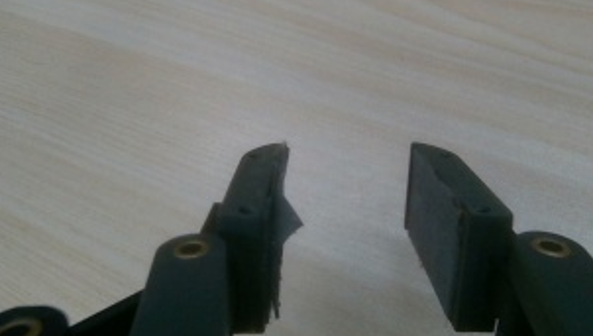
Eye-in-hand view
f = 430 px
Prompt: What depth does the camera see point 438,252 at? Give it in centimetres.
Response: The depth is 8.4 cm.

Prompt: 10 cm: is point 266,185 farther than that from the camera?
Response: No

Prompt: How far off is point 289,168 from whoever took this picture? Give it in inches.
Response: It's about 6.0 in away.

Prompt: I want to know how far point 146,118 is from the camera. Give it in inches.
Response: 6.8 in from the camera.

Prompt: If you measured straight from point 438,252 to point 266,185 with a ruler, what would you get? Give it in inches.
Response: It comes to 1.4 in.

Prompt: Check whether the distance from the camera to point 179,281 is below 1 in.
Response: No

